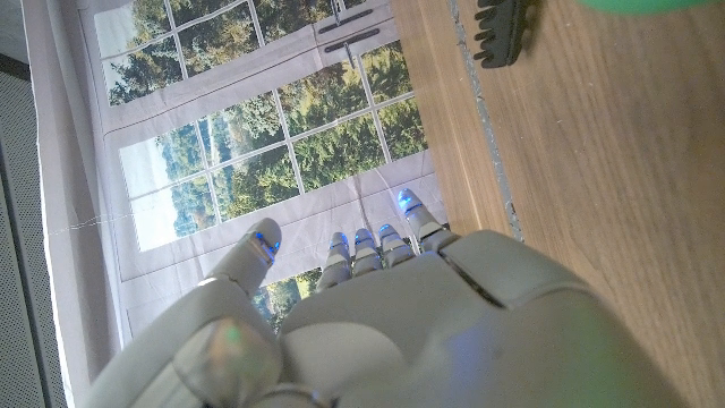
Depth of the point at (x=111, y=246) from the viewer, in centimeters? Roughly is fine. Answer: 57
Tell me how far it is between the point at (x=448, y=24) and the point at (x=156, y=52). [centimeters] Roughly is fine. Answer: 67
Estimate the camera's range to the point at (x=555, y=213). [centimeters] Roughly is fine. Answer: 20
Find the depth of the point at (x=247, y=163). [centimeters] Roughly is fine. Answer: 56
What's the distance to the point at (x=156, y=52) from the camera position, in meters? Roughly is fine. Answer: 0.60
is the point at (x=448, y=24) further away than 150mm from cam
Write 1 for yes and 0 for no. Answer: 1
